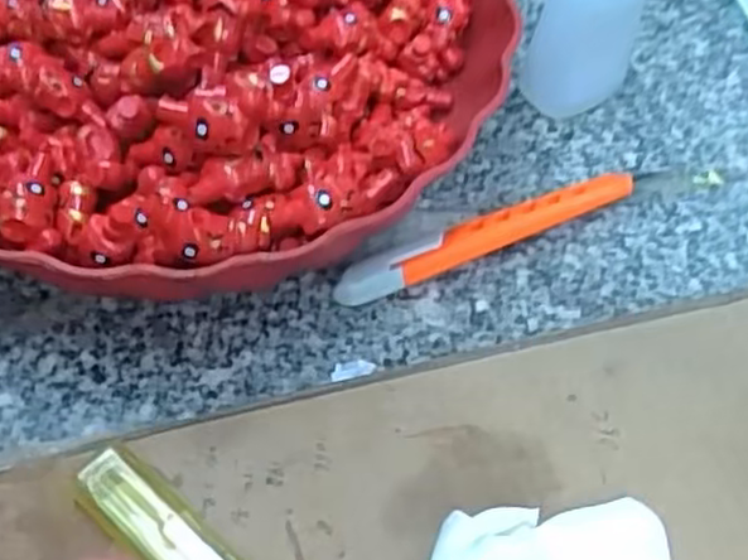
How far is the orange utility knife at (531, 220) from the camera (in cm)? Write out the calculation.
Edges: (336, 302), (719, 173)
Real size across the view ≈ 14.9 cm
Size in the image = √((719 - 336)² + (302 - 173)²) = 404 px
Focal length ≈ 910 px
Depth = focal length · real size / size in the image = 910 · 14.9 / 404 = 33.6 cm
